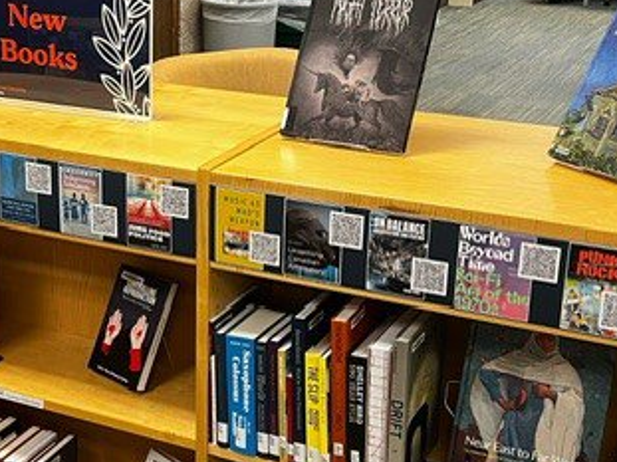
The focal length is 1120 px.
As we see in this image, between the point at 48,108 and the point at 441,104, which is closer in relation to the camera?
the point at 48,108

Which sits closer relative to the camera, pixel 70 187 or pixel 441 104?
pixel 70 187

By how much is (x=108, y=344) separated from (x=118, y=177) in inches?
17.9

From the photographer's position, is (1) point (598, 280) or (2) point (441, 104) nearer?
(1) point (598, 280)

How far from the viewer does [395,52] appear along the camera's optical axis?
200 centimetres

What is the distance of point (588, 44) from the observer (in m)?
8.55

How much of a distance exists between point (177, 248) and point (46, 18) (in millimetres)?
572

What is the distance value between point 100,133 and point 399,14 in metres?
0.60

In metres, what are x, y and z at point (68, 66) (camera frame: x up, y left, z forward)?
(0.33, 0.48, 2.19)

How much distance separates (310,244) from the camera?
185 centimetres

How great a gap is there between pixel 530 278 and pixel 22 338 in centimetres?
124

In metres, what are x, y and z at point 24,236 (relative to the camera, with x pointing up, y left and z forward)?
(-0.01, 0.64, 2.47)

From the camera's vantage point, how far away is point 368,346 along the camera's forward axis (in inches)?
74.2

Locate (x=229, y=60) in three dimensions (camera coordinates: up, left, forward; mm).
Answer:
(448, 209, 2938)

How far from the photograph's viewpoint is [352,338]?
6.18 ft

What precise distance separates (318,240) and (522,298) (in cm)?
33

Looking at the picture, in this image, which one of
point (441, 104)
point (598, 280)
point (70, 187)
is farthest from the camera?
point (441, 104)

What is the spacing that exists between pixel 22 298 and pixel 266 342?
818mm

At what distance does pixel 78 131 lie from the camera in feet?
6.93

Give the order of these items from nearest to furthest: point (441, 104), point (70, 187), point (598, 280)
point (598, 280), point (70, 187), point (441, 104)

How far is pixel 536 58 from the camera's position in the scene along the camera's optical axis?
8.01 metres

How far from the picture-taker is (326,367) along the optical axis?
190 centimetres

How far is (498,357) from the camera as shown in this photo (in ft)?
6.46
